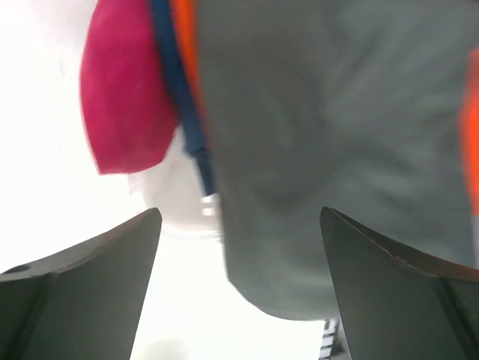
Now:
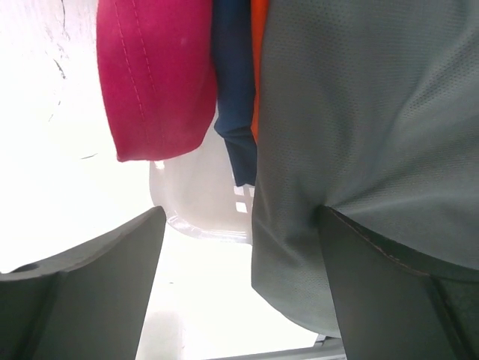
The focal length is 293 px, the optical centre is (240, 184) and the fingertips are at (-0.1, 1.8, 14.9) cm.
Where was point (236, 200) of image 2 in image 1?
[204, 207]
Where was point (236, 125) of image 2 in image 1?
[198, 146]
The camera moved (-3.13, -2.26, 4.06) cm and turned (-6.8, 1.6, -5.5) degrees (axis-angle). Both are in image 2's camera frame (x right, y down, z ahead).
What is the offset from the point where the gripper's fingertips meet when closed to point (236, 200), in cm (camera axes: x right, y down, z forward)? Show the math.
Match in image 1: (204, 207)
Lens distortion: small
Without the rotation = (204, 207) rotated by (6.8, -1.6, 5.5) degrees = (195, 168)
Disparity in x = 195 - 236 = -41 px
Pixels from centre = 195 - 240 = -45 px
Depth = (focal length × move right - pixels from centre × move ahead) / disparity = (293 × (-3.13) - (-45) × 4.06) / (-41) = (-917.09 - (-182.7)) / (-41) = -734.39 / (-41) = 17.9 cm
Right of the camera = (x - centre x) × depth / focal length = (236 - 240) × 17.9 / 293 = -0.2 cm
Down from the camera = (y - centre y) × depth / focal length = (200 - 184) × 17.9 / 293 = 1.0 cm
Offset = (right, down, depth) - fingertips = (-0.2, 1.0, 17.9) - (-0.1, 1.8, 14.9) = (-0.1, -0.8, 3.0) cm
Would the fingertips close on that exact spot? no
